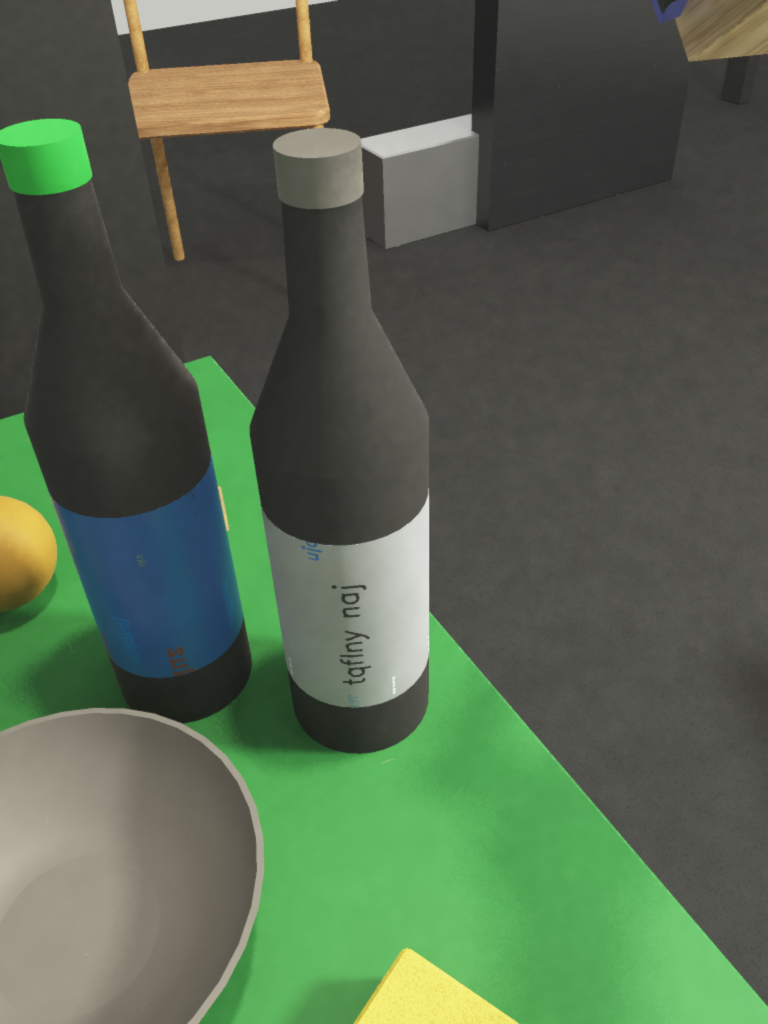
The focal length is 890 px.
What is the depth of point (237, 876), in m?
0.390
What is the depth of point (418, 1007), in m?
0.345
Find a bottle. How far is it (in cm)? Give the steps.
Pixel: (123, 449)
Opposite edges: (33, 448), (197, 389)
Size in the image = sqrt((197 - 33)**2 + (448 - 389)**2) = 174 px
Real size ~ 7.4 cm
Depth = focal length * real size / size in the image = 890 * 7.4 / 174 = 37.9 cm
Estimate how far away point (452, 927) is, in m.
0.397
